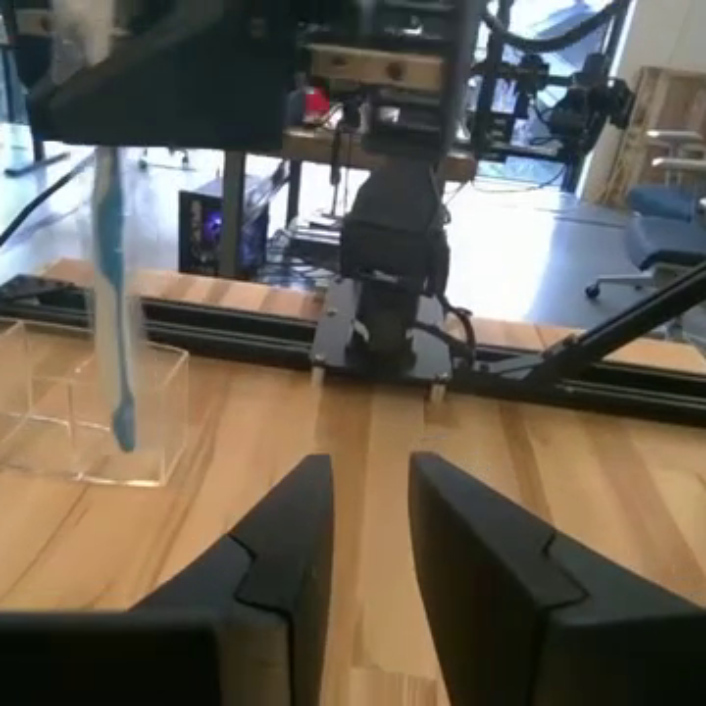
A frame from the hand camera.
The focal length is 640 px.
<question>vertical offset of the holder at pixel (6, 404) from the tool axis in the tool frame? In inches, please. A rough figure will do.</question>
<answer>Down: 5 inches.</answer>
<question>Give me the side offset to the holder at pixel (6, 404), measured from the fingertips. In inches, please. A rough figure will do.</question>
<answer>Left: 9 inches.</answer>
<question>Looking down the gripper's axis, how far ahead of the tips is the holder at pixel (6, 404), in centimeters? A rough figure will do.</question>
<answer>31 centimeters.</answer>
